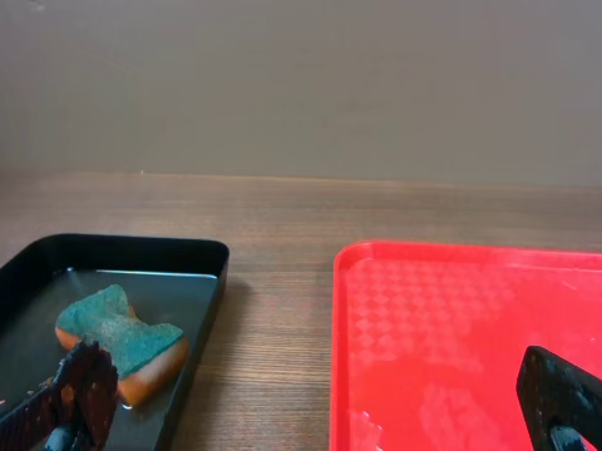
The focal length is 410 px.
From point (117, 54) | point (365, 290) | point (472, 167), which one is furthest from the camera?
point (472, 167)

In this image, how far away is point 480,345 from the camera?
324mm

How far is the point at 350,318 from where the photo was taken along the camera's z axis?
1.147 ft

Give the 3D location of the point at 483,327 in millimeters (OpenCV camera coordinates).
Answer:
(156, 87, 341)

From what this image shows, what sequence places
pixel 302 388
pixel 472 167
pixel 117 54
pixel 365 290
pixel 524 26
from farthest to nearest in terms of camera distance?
pixel 472 167 → pixel 117 54 → pixel 524 26 → pixel 365 290 → pixel 302 388

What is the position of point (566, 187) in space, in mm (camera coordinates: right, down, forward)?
(406, -58, 603)

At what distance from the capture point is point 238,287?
0.390 m

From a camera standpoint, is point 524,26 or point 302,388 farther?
point 524,26

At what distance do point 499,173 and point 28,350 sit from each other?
24.01 inches

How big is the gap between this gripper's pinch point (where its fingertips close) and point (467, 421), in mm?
223

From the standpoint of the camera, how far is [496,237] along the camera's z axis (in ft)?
1.553

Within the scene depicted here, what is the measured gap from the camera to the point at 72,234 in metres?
0.393

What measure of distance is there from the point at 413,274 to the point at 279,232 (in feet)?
0.533

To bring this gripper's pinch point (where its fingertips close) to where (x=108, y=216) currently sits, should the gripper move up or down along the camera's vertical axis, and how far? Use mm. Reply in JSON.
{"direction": "up", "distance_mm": 45}

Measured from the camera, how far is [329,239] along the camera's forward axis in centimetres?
46.6

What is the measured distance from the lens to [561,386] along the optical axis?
0.249ft

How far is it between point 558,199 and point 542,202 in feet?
0.102

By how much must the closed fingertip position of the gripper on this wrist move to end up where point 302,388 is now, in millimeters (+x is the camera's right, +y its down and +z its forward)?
(-1, 84, 196)

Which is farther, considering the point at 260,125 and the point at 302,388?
the point at 260,125

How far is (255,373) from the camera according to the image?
302mm

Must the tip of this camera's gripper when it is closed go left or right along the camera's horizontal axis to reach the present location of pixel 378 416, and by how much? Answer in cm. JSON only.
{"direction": "right", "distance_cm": 4.9}

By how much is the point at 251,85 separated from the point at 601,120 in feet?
1.626

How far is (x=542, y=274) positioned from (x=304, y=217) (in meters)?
0.271

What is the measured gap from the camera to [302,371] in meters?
0.305

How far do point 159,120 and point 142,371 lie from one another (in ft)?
1.344

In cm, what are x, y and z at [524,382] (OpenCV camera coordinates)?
(5.1, 3.6, 9.1)

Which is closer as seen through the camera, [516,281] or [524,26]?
[516,281]
